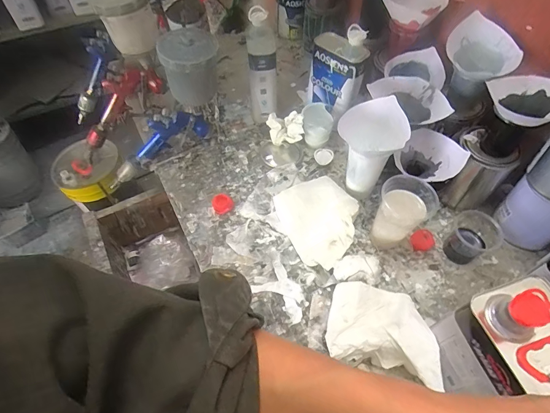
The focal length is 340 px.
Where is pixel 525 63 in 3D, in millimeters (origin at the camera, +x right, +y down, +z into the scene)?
(423, -241, 582)

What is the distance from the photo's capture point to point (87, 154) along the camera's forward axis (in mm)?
870

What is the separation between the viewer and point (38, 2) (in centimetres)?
140.1

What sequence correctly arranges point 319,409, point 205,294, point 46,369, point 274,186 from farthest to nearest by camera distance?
point 274,186, point 205,294, point 319,409, point 46,369

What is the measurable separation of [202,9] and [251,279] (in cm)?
67.1

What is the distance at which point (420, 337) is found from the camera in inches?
18.94

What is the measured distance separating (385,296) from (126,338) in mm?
438

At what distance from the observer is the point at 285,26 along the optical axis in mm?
1054

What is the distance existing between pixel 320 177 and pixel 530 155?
36.7 cm

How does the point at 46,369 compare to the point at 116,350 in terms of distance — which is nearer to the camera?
the point at 46,369

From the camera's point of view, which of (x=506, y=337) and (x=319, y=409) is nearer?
(x=319, y=409)

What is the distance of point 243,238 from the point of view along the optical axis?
65.9cm

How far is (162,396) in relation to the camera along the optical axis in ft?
0.722

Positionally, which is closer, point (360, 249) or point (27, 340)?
point (27, 340)

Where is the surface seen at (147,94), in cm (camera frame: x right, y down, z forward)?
(-31.0, -27.0, 83.3)

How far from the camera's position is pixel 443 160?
64.5 centimetres

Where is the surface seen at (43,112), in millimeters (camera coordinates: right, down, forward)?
(-1352, -546, 2010)

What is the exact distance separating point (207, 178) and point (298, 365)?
57.6 centimetres

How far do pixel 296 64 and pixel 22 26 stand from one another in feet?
4.258

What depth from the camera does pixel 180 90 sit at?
0.864m

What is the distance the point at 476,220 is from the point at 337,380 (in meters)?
0.587

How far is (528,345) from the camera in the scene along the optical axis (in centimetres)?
37.2

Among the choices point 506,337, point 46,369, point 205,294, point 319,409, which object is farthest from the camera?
point 506,337
